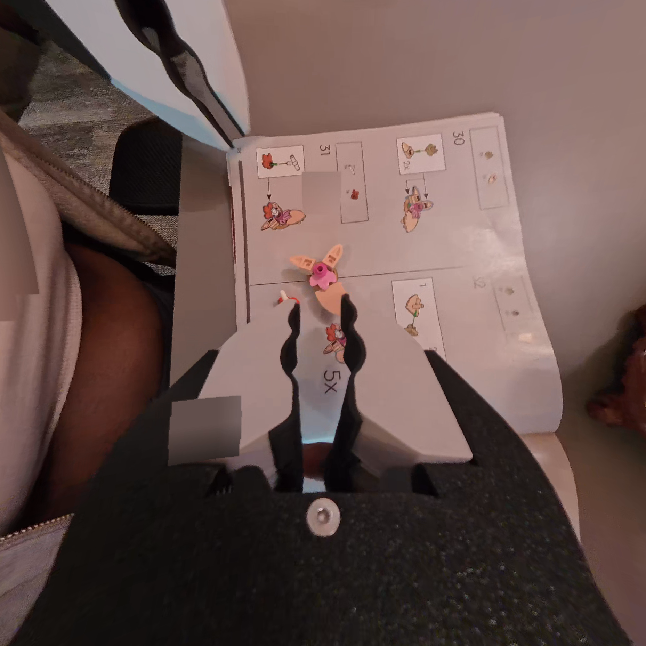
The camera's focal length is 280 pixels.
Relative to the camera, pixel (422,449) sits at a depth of 6 cm.
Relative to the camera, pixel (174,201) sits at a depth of 25 cm.
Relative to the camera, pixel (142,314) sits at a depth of 21 cm.
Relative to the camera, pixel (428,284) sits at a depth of 17 cm.
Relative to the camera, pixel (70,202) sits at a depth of 22 cm.
